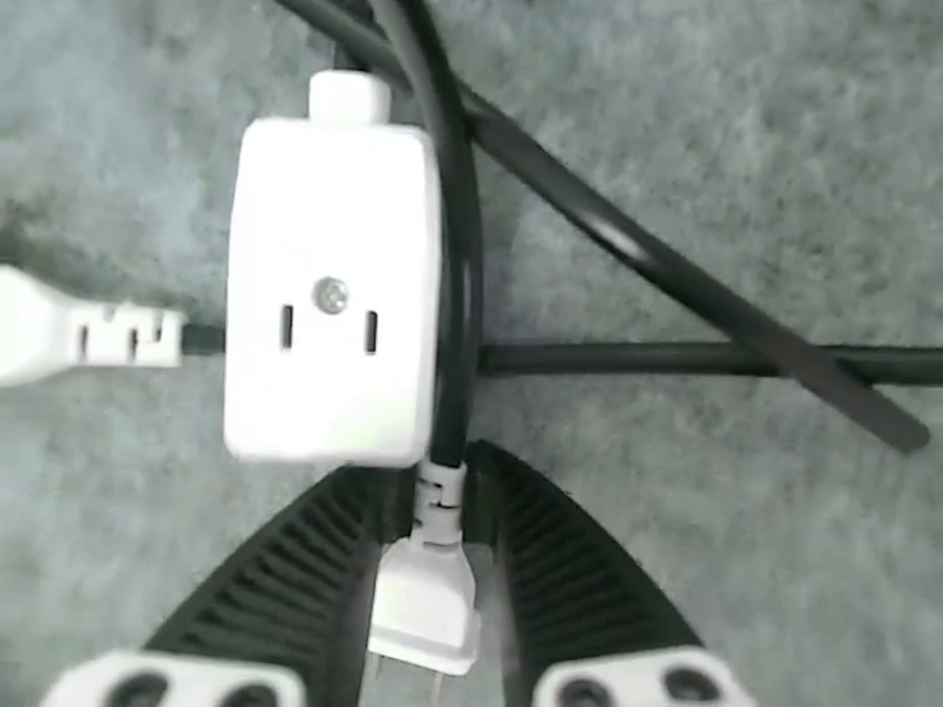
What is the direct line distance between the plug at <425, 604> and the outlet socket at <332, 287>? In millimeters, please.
Roughly 62 millimeters
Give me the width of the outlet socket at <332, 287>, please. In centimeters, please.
Roughly 3.0 centimeters
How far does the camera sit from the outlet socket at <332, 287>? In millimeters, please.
Roughly 96 millimeters
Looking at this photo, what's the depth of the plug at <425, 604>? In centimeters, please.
Roughly 12.1 centimeters
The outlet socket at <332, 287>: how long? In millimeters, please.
Roughly 49 millimeters
